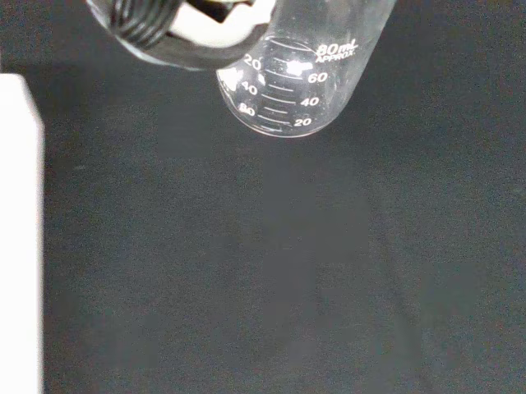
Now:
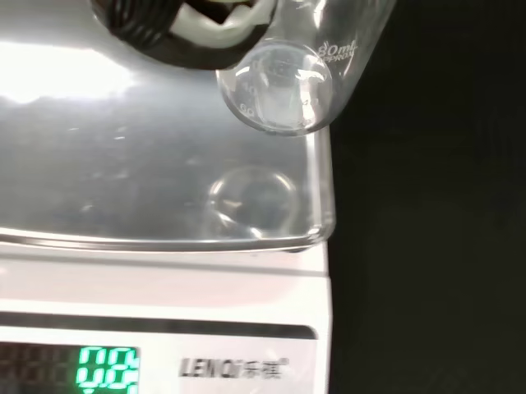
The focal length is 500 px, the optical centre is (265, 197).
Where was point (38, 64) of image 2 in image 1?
out of view
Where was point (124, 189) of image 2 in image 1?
out of view
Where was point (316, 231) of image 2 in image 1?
out of view
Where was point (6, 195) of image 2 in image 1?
out of view
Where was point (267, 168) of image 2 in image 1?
out of view
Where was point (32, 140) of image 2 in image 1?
out of view
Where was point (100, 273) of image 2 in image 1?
out of view
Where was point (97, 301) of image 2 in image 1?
out of view
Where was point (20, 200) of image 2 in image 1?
out of view
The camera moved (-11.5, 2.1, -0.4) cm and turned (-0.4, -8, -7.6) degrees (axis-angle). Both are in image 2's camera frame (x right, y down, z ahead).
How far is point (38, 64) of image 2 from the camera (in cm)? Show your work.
In image 1: out of view, so can't triangulate
Depth by eye ≈ 24.3 cm
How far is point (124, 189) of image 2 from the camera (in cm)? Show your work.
In image 1: out of view, so can't triangulate
Depth by eye ≈ 22.3 cm
